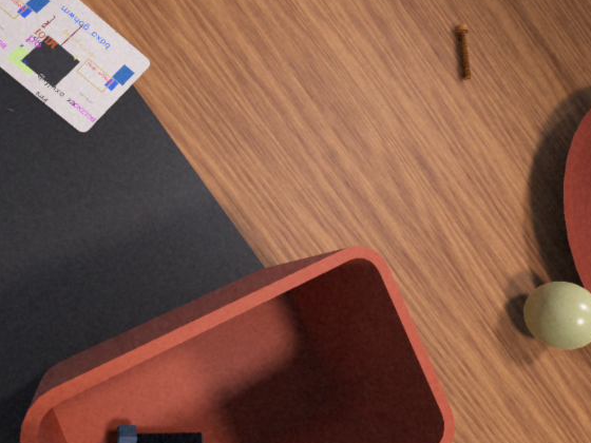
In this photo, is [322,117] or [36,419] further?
[322,117]

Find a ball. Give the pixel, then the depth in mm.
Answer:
[563, 315], 303 mm

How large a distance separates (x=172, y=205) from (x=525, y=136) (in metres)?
0.248

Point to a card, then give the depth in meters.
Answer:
[46,41], 0.242 meters

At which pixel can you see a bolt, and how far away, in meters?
(152, 442), 0.220 meters

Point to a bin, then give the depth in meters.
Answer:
(256,382), 0.254 meters

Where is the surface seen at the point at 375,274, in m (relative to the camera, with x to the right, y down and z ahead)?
(0.030, 0.020, 0.196)

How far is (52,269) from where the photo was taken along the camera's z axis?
22.6 cm

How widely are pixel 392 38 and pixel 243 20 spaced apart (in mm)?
100

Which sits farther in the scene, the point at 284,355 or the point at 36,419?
the point at 284,355

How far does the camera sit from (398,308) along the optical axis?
7.63 inches

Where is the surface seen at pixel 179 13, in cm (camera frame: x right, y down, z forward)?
(-6.3, -11.4, 27.5)

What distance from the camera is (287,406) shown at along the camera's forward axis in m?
0.258

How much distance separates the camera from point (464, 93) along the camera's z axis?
0.349 meters

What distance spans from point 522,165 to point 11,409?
33.3 centimetres

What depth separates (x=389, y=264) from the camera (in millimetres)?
302

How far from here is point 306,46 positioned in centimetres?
30.5

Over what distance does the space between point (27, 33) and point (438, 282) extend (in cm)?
26.1

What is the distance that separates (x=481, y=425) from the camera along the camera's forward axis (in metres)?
0.309

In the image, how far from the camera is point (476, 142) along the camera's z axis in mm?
346
